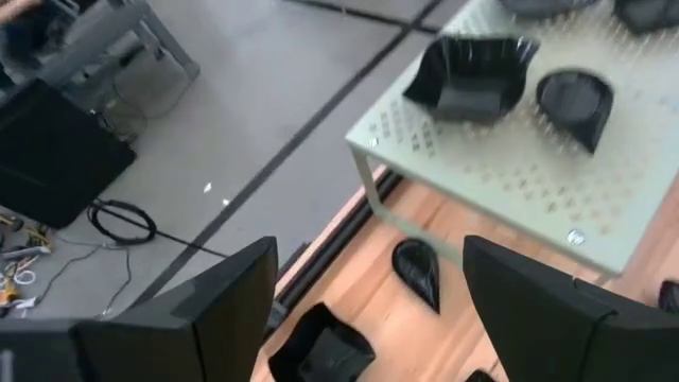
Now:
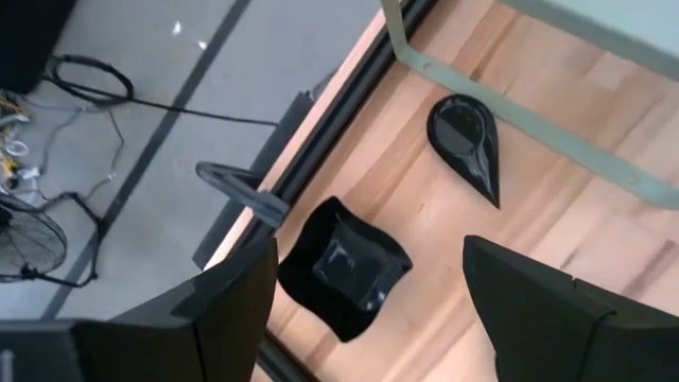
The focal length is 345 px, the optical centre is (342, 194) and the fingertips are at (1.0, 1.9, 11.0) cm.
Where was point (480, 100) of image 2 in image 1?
[428, 243]
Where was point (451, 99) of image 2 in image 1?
[409, 241]
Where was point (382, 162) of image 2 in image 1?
[359, 283]
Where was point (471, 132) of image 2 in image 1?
[420, 262]
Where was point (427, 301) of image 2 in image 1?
out of view
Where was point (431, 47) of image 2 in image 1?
[396, 208]
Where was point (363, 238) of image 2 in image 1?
[341, 342]
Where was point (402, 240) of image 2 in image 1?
[371, 342]
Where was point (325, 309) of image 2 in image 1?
out of view
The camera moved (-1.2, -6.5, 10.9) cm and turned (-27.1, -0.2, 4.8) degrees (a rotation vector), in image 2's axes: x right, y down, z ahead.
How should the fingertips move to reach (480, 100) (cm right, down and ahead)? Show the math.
Match in image 1: (428, 243)
Lens distortion: small
Without the rotation = (428, 243) rotated by (27.1, 0.2, -4.8) degrees = (431, 67)
Disparity in x = 431 - 480 = -49 px
Pixels from centre = 431 - 342 = 89 px
Depth = (focal length * move right - pixels from centre * move ahead) / disparity = (345 * (-1.2) - 89 * 10.9) / (-49) = (-414 - 970.1) / (-49) = -1384.1 / (-49) = 28.2 cm
Right of the camera = (x - centre x) * depth / focal length = (480 - 342) * 28.2 / 345 = 11.3 cm
Down from the camera = (y - centre y) * depth / focal length = (100 - 194) * 28.2 / 345 = -7.7 cm
From the fingertips = (right, down, depth) - fingertips = (11.3, -7.7, 28.2) - (1.0, 1.9, 11.0) = (10.3, -9.6, 17.2) cm
Between the fingers? no
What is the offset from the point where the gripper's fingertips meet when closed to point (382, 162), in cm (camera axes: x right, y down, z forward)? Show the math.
Match in image 1: (359, 283)
Lens distortion: small
Without the rotation = (359, 283) rotated by (27.1, 0.2, -4.8) degrees = (361, 115)
Disparity in y = 115 - 162 = -47 px
Pixels from centre = 115 - 194 = -79 px
Depth = (focal length * move down - pixels from centre * move ahead) / disparity = (345 * (-6.5) - (-79) * 10.9) / (-47) = (-2242.5 - (-861.1)) / (-47) = -1381.4 / (-47) = 29.4 cm
Right of the camera = (x - centre x) * depth / focal length = (382 - 342) * 29.4 / 345 = 3.4 cm
Down from the camera = (y - centre y) * depth / focal length = (162 - 194) * 29.4 / 345 = -2.7 cm
From the fingertips = (right, down, depth) - fingertips = (3.4, -2.7, 29.4) - (1.0, 1.9, 11.0) = (2.4, -4.6, 18.4) cm
Between the fingers? no
